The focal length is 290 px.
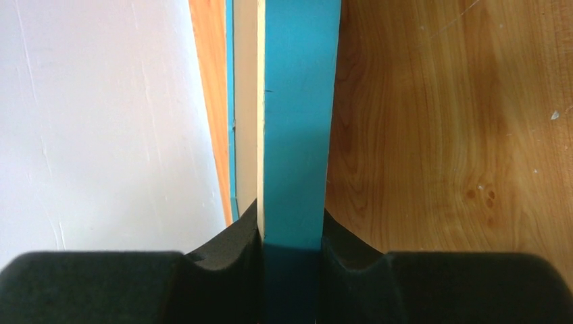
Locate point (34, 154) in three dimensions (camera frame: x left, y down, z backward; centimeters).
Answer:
(36.4, -1.4, -40.8)

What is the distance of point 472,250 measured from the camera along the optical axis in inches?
7.09

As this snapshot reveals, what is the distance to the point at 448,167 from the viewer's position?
185 millimetres

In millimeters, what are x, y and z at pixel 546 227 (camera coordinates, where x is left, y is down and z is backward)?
(-131, 32, -148)

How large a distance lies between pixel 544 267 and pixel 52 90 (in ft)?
1.830

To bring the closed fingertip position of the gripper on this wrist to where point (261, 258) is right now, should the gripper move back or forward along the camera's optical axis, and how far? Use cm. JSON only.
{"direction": "back", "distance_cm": 5.7}

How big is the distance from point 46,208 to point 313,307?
1.567 feet

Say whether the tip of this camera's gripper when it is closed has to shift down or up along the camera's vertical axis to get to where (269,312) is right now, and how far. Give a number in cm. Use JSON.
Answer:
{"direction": "down", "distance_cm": 3.0}

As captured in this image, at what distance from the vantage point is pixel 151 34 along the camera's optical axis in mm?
501

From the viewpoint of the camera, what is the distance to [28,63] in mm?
410

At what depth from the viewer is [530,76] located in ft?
0.471

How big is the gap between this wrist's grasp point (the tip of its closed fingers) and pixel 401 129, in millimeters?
108

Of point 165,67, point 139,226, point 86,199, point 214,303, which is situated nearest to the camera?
point 214,303

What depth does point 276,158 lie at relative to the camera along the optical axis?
81 mm

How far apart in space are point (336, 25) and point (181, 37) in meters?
0.540

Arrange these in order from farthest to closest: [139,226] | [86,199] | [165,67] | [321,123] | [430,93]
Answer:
[165,67]
[139,226]
[86,199]
[430,93]
[321,123]

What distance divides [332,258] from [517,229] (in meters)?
0.141

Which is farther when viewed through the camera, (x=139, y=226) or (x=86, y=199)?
(x=139, y=226)

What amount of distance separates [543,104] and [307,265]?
0.142m

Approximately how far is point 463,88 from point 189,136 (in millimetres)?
460

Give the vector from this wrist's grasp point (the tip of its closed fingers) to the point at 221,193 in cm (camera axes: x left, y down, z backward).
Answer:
(12.4, 3.2, -36.9)

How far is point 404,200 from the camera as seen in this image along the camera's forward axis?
215 millimetres

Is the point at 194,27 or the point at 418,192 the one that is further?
the point at 194,27

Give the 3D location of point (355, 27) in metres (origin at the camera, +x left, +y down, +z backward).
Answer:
(-0.050, -0.107, -0.226)

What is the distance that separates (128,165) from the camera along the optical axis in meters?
0.474

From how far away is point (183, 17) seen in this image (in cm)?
52.9
